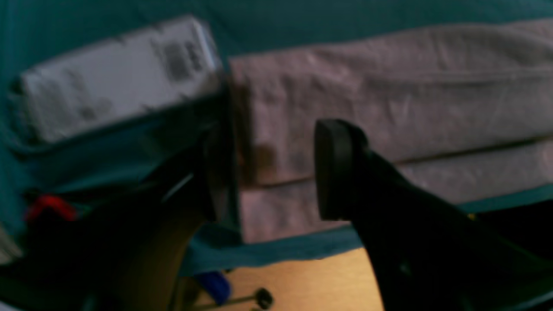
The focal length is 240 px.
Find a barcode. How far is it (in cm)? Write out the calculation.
Position in the image: (173, 53)
Edges: (170, 43), (181, 80)
Size in pixels = sqrt((181 - 170)^2 + (80 - 43)^2) = 39 px
Real size ≈ 2.3 cm
Depth = focal length * real size / size in pixels = 240 * 2.3 / 39 = 14.2 cm
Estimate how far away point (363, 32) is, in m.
0.163
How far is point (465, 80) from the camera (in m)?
0.162
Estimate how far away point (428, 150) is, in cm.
16.6
